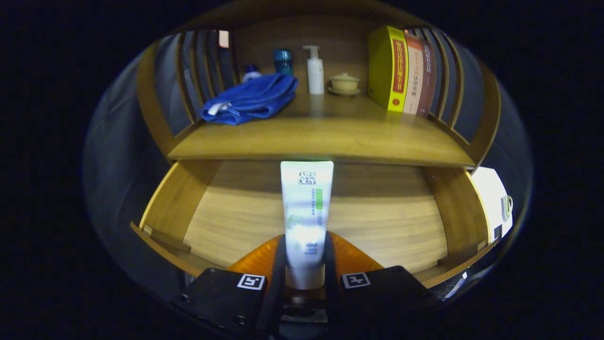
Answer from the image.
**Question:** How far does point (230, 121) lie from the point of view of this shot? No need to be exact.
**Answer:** 0.20 m.

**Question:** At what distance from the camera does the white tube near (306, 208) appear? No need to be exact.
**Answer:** 0.12 m.

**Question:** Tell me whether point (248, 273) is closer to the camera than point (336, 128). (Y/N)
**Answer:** Y.

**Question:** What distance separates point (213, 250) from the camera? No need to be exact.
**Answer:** 0.18 m.

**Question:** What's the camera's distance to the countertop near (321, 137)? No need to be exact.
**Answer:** 0.16 m.

